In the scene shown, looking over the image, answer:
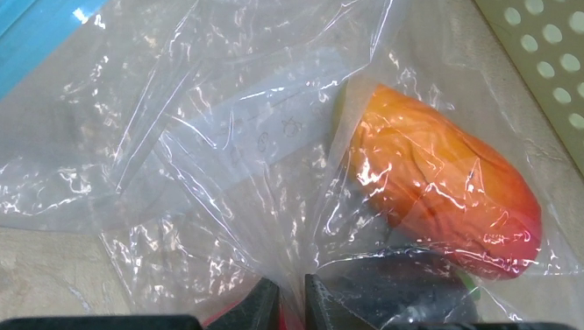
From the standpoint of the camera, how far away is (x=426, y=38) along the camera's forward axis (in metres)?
0.198

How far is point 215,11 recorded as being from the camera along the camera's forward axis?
19.3 cm

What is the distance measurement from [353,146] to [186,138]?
0.085 meters

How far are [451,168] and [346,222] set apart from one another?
0.053 m

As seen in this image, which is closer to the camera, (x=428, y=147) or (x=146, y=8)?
(x=428, y=147)

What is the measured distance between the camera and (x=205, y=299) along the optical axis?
7.67 inches

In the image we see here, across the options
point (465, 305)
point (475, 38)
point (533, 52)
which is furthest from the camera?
point (475, 38)

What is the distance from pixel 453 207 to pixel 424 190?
0.045 ft

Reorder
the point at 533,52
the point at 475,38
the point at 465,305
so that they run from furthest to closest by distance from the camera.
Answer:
the point at 475,38, the point at 533,52, the point at 465,305

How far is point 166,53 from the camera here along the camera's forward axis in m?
0.193

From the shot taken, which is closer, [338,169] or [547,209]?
[338,169]

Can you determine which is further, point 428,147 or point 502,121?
point 502,121

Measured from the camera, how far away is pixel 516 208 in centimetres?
15.3

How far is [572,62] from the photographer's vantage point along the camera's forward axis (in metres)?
0.161

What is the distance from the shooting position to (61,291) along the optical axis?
195mm

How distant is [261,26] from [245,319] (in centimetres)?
14.9

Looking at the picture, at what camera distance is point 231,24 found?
194 millimetres

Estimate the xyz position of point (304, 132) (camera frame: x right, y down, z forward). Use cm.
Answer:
(0.7, -1.6, 19.6)

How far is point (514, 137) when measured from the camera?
0.203 meters

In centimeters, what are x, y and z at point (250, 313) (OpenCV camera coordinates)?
(-1.1, 3.9, 9.7)

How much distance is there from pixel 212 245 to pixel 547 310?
0.626 feet

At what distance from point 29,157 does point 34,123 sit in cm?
1.7

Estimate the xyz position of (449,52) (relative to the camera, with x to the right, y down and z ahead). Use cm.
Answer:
(8.2, -5.8, 19.9)
